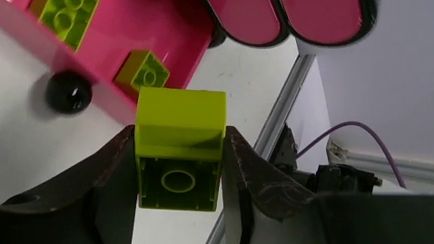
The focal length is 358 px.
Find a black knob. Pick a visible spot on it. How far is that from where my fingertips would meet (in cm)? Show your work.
Where the fingertips would meet: pixel (180, 133), depth ≈ 14.9 cm
Black knob: pixel (69, 93), depth ≈ 22.2 cm
Forward = object depth − fingertip depth = 22.2 − 14.9 = 7.3 cm
Right of the fingertips ≈ -7.2 cm
Down from the fingertips ≈ -1.7 cm
Total distance = √(forward² + right² + down²) = √(7.3² + (-7.2)² + (-1.7)²) = 10.4 cm
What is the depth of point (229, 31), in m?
0.301
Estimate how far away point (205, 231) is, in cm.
42.6
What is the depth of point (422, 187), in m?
0.753
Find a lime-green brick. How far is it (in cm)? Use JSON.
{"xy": [180, 118], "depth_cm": 12.8}
